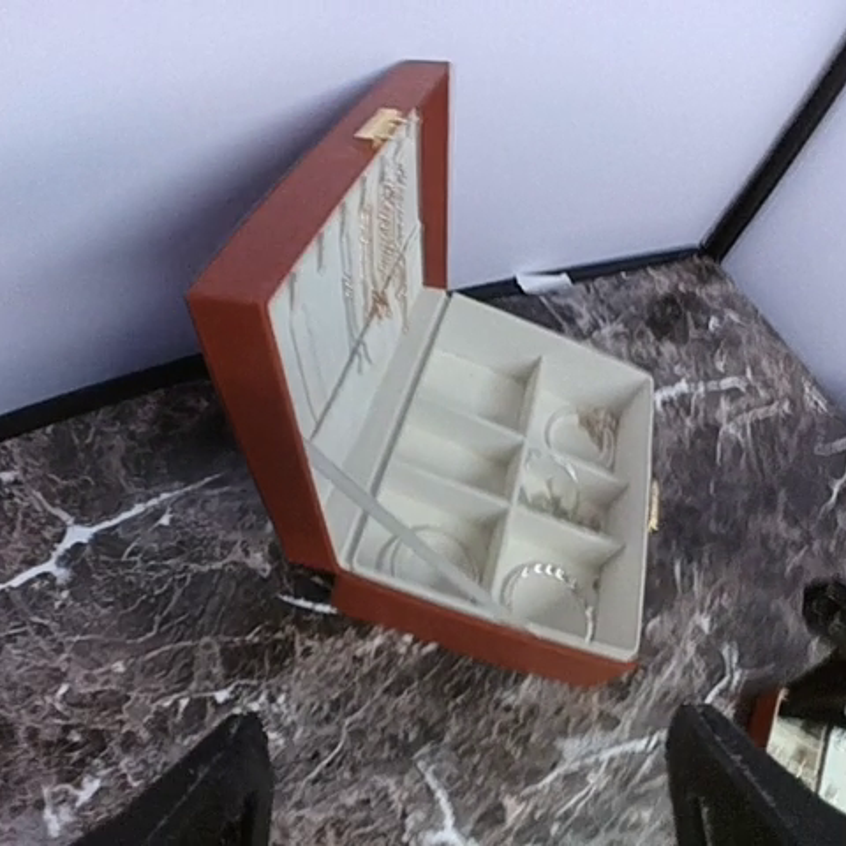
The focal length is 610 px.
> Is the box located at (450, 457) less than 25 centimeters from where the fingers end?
no
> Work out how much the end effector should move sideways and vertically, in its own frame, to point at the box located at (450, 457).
left 0.9 centimeters, down 10.3 centimeters
